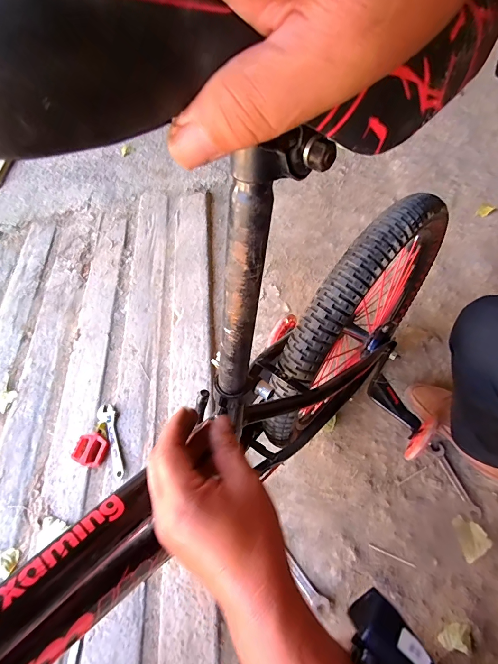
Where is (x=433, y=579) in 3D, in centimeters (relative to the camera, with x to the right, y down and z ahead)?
(35.0, 47.0, 65.9)

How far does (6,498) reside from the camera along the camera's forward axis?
0.820 metres

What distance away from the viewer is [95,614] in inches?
12.70

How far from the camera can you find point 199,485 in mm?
243

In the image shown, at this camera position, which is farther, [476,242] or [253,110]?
[476,242]

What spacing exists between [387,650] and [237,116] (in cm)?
31.5

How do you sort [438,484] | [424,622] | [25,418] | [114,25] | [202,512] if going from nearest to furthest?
1. [114,25]
2. [202,512]
3. [424,622]
4. [438,484]
5. [25,418]

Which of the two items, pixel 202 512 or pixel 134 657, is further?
pixel 134 657

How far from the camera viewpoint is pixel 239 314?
0.784 feet

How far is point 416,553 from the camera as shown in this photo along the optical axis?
0.686m

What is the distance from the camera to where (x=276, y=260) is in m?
1.101

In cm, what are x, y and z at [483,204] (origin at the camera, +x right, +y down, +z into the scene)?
(73.1, -39.7, 108.3)

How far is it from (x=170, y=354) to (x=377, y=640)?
2.657 feet

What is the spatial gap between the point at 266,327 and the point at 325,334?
568 mm

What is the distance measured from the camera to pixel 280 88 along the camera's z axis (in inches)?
3.97

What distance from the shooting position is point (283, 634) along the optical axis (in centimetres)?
21.4

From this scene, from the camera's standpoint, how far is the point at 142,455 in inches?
32.69

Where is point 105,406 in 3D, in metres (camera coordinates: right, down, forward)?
(-0.374, 0.193, 0.905)

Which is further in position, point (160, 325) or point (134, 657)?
point (160, 325)

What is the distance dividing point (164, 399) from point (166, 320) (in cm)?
24.1

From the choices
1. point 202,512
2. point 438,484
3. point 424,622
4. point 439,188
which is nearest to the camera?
point 202,512

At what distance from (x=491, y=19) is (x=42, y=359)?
1129mm

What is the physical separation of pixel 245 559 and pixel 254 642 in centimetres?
4.9
